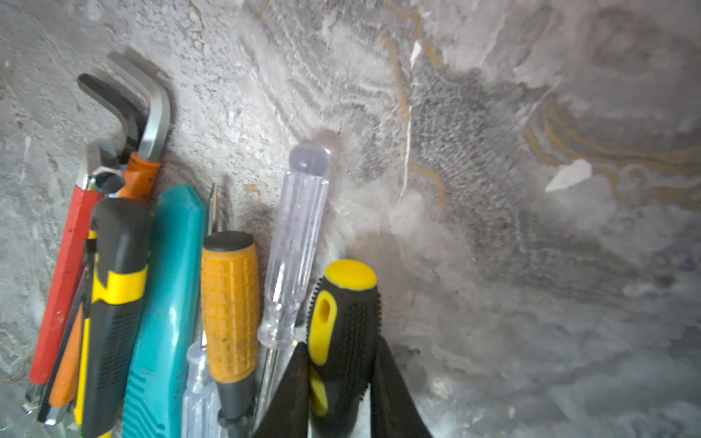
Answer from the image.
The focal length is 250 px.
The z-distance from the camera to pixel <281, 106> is 101 millimetres.
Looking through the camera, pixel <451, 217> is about 87 millimetres away.
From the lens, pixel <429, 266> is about 91 millimetres away.
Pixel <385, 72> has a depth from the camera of 89 millimetres.
